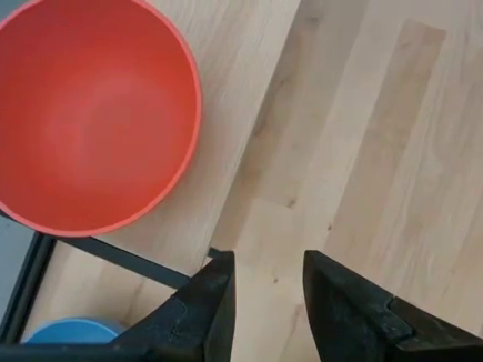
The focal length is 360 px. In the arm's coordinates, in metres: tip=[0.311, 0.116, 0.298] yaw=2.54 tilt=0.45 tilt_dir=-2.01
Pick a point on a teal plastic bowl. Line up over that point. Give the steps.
Teal plastic bowl: pixel (73, 331)
Spot straight below the gripper: (271, 244)
Offset right in the picture ≈ -0.199 m
Offset up in the picture ≈ -0.086 m
Picture right, in the arm's axes = (cos(yaw), sin(yaw)) = (cos(2.54), sin(2.54)) = (-0.824, 0.566)
Picture up, in the arm's axes = (-sin(yaw), cos(yaw)) = (-0.566, -0.824)
Move = offset right × picture right + offset up × picture up = -0.199 × (-0.824, 0.566) + (-0.086) × (-0.566, -0.824) = (0.213, -0.042) m
New position = tip + move = (0.311, 0.116) + (0.213, -0.042) = (0.524, 0.074) m
Distance to move = √(0.213² + (-0.042)²) = 0.217 m
Lined up before moving (within 0.02 m)? 0.217 ≥ 0.02, so no
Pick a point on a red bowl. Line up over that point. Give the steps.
Red bowl: pixel (83, 101)
Spot straight below the gripper: (271, 244)
Offset right in the picture ≈ -0.139 m
Offset up in the picture ≈ 0.109 m
Picture right, in the arm's axes = (cos(yaw), sin(yaw)) = (cos(2.54), sin(2.54)) = (-0.824, 0.566)
Picture up, in the arm's axes = (-sin(yaw), cos(yaw)) = (-0.566, -0.824)
Move = offset right × picture right + offset up × picture up = -0.139 × (-0.824, 0.566) + 0.109 × (-0.566, -0.824) = (0.053, -0.168) m
New position = tip + move = (0.311, 0.116) + (0.053, -0.168) = (0.364, -0.052) m
Distance to move = √(0.053² + (-0.168)²) = 0.176 m
Lined up before moving (within 0.02 m)? 0.176 ≥ 0.02, so no
